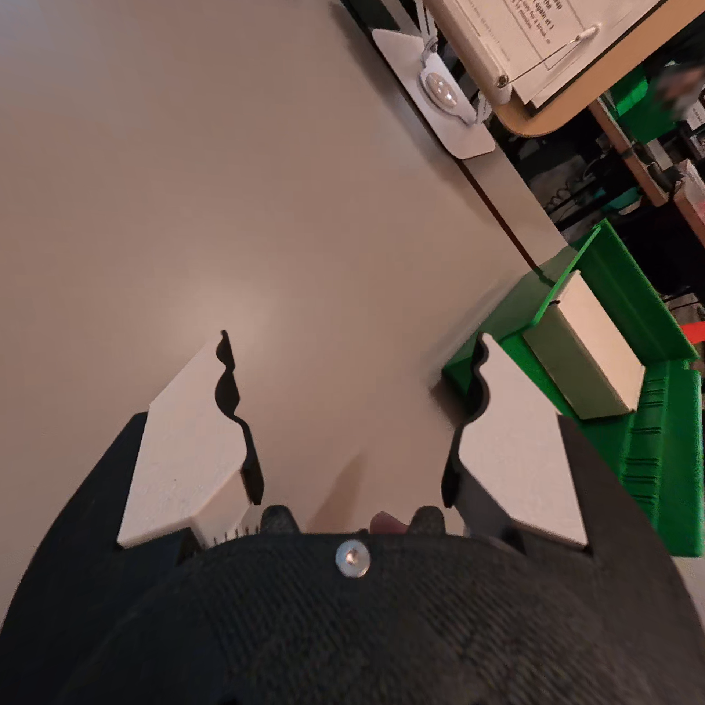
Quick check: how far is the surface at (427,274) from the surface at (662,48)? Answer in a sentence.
The straight-line distance between the surface at (427,274) and the surface at (662,48) is 174.9 cm.
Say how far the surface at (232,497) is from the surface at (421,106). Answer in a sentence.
From the surface at (232,497) to the surface at (421,106) it is 54.7 cm.
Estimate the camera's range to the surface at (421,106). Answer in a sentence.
The distance between the lens and the surface at (421,106) is 42.9 cm.
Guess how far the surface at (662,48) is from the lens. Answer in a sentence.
The photo places the surface at (662,48) at a depth of 113.7 cm.
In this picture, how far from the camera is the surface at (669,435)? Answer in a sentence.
The surface at (669,435) appears at a camera distance of 30.0 cm.
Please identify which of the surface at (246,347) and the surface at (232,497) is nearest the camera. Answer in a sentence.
Of the surface at (232,497) and the surface at (246,347), the one nearer the lens is the surface at (232,497).
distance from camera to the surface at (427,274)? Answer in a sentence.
The surface at (427,274) has a depth from the camera of 32.7 cm.
